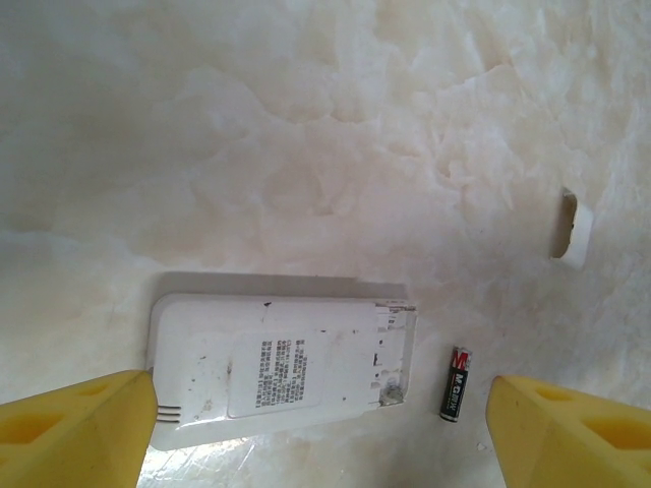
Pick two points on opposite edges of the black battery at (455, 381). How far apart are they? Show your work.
Actual span ≈ 4.4 cm
Endpoints: (448, 420), (463, 347)
Span in pixels = √((463 − 448)² + (420 − 347)²) = 75 px
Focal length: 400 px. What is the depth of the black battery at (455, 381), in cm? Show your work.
Distance = focal length × actual span ÷ span in pixels = 400 × 4.4 ÷ 75 = 23.5 cm
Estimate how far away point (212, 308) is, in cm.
14.2
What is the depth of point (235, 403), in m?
0.145
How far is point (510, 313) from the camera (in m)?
0.274
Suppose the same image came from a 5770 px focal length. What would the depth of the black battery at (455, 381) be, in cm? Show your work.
Distance = focal length × actual span ÷ span in pixels = 5770 × 4.4 ÷ 75 = 338.5 cm
